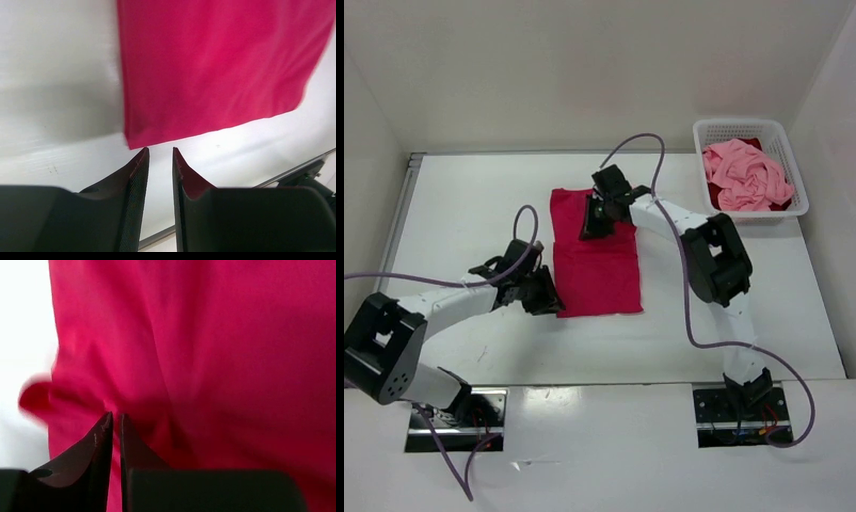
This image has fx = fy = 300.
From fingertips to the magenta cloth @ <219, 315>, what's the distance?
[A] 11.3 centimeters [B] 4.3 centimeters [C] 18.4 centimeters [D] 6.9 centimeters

[D]

